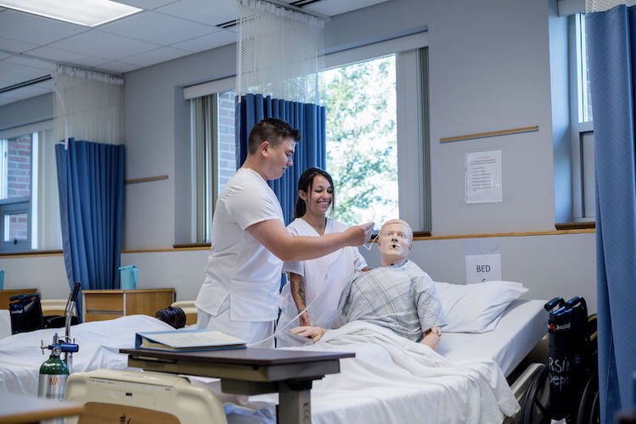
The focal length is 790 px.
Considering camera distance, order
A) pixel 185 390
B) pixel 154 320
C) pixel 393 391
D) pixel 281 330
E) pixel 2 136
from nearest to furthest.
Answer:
1. pixel 185 390
2. pixel 393 391
3. pixel 281 330
4. pixel 154 320
5. pixel 2 136

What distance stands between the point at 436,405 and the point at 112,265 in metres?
4.37

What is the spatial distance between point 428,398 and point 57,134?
4554 mm

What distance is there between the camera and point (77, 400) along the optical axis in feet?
8.13

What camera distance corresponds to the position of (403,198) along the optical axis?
4.99 meters

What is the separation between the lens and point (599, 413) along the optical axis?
10.7ft

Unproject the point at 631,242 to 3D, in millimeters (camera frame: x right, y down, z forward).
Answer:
(1229, 118, 3104)

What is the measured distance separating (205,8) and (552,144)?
92.5 inches

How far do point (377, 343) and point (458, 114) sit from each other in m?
1.95

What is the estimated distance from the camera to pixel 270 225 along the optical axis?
290cm

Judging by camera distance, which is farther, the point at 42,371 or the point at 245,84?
the point at 245,84

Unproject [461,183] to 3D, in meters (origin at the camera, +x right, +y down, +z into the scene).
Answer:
(0.82, -0.16, 4.54)

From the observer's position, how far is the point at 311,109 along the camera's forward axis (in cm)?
490

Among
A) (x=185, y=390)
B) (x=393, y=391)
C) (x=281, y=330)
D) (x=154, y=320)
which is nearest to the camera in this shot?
(x=185, y=390)

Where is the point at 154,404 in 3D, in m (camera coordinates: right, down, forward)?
(-0.47, 0.55, 2.27)

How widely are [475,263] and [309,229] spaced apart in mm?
1109

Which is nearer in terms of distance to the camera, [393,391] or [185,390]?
[185,390]

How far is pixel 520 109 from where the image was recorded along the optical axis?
14.2ft

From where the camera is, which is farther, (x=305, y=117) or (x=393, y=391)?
(x=305, y=117)

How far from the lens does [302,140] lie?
16.0 feet

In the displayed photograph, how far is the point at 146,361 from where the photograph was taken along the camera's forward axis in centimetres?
240

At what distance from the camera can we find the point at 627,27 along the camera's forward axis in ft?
10.6

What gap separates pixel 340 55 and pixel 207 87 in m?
1.35
